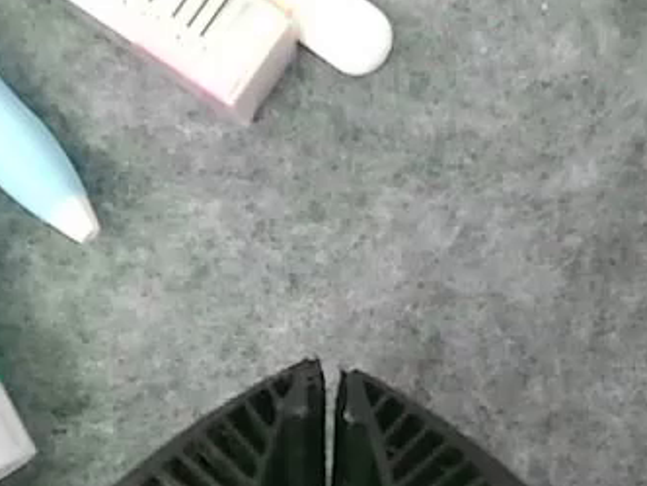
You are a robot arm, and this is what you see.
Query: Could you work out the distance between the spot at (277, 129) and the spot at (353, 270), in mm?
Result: About 25 mm.
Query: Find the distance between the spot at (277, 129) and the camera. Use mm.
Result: About 140 mm.
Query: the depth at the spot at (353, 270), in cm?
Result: About 14 cm.
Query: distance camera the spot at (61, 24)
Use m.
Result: About 0.14 m.
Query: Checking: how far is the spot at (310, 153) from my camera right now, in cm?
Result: About 14 cm.
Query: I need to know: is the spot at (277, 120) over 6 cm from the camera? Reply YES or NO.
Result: YES.
